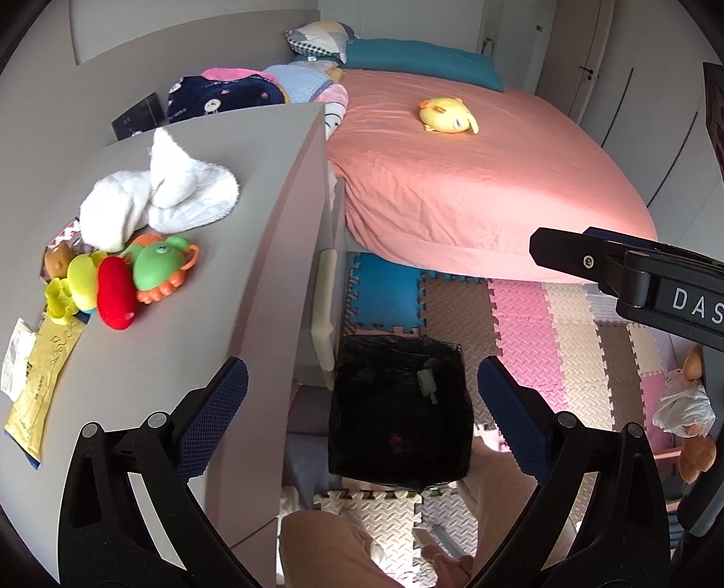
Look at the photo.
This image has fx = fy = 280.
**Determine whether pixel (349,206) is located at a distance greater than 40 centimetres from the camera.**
yes

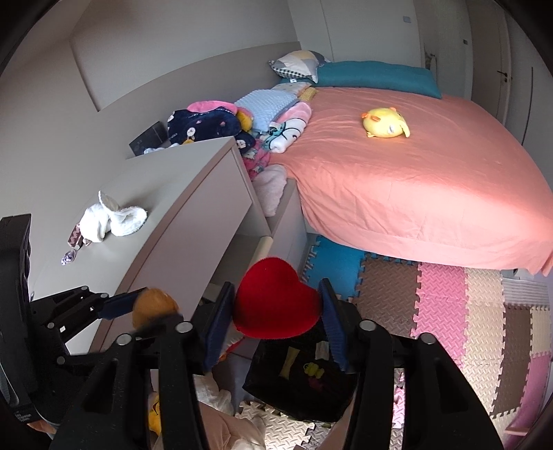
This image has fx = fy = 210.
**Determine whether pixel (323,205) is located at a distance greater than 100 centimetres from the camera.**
no

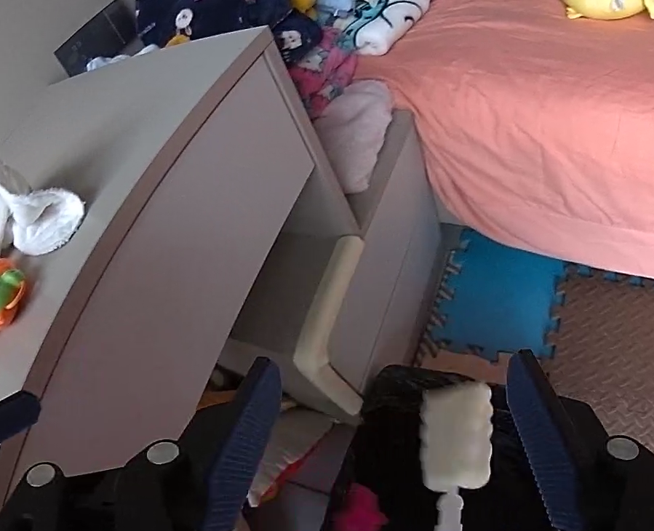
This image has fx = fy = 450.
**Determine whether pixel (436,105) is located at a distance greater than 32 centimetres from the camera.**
yes

